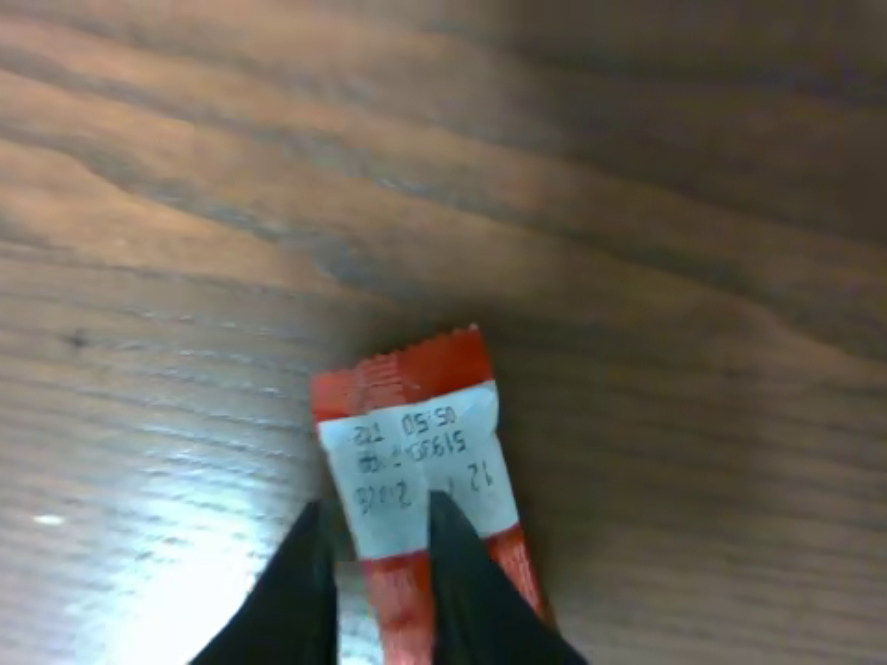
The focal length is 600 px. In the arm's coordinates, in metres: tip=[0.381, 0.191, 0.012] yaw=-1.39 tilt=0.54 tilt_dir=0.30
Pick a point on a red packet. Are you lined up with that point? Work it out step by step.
Red packet: pixel (405, 409)
Going straight down, the gripper lands at: (368, 538)
Gap right in the image ~ 0.007 m
Gap up in the image ~ 0.022 m
Image right, in the arm's axes = (cos(yaw), sin(yaw)) = (cos(-1.39), sin(-1.39)) = (0.180, -0.984)
Image up, in the arm's axes = (-sin(yaw), cos(yaw)) = (0.984, 0.180)
Move = gap right * image right + gap up * image up = 0.007 * (0.180, -0.984) + 0.022 * (0.984, 0.180) = (0.023, -0.003) m
Goal = tip + move = (0.381, 0.191) + (0.023, -0.003) = (0.404, 0.188) m
Length of the move = sqrt(0.023**2 + (-0.003)**2) = 0.023 m
Lined up (within 0.02 m)? 0.023 >= 0.02, so no
